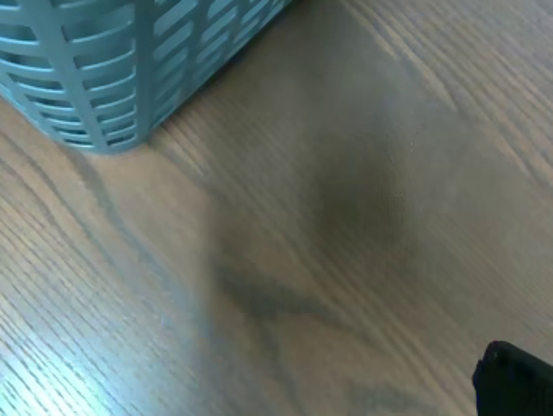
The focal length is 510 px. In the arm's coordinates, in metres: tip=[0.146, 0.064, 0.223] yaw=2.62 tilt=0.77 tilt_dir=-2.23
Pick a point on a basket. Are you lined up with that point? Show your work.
Basket: at (92, 7)
Spot straight below the gripper: (174, 361)
Error right in the picture ≈ -0.038 m
Error up in the picture ≈ 0.114 m
Picture right, in the arm's axes = (cos(yaw), sin(yaw)) = (cos(2.62), sin(2.62)) = (-0.867, 0.498)
Picture up, in the arm's axes = (-sin(yaw), cos(yaw)) = (-0.498, -0.867)
Move = error right × picture right + error up × picture up = -0.038 × (-0.867, 0.498) + 0.114 × (-0.498, -0.867) = (-0.024, -0.118) m
Target = tip + move = (0.146, 0.064) + (-0.024, -0.118) = (0.122, -0.054) m
Distance to move = √((-0.024)² + (-0.118)²) = 0.120 m
Lined up (within 0.02 m)? 0.120 ≥ 0.02, so no
